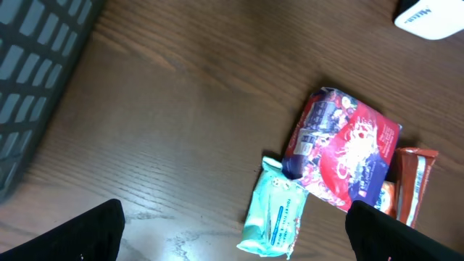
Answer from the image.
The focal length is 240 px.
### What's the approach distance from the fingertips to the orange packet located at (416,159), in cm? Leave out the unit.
20.8

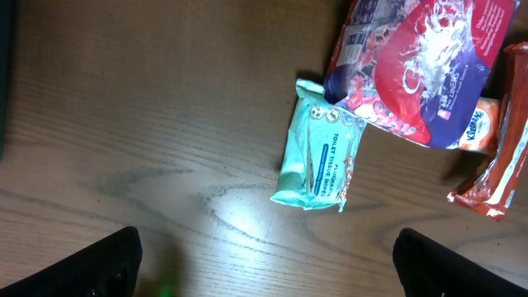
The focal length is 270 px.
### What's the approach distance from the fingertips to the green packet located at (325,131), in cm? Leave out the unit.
15.9

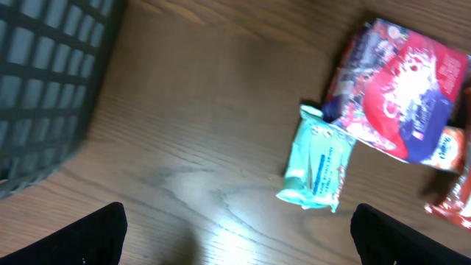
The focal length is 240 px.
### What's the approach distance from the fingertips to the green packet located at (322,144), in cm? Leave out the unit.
18.0

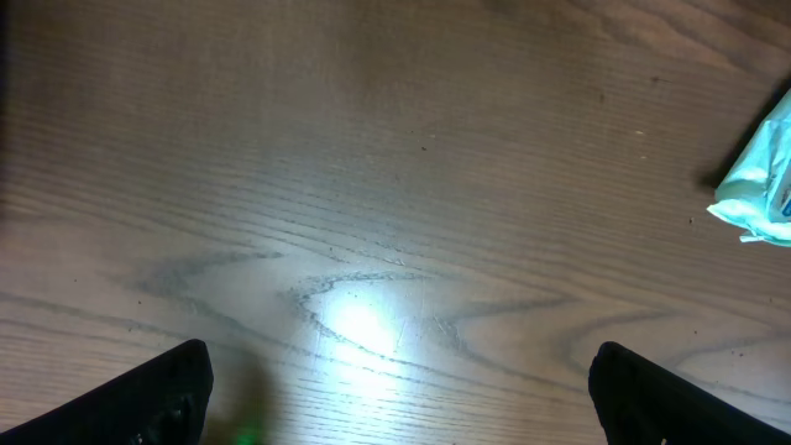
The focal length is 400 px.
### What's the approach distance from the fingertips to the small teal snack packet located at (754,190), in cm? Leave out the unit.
17.4

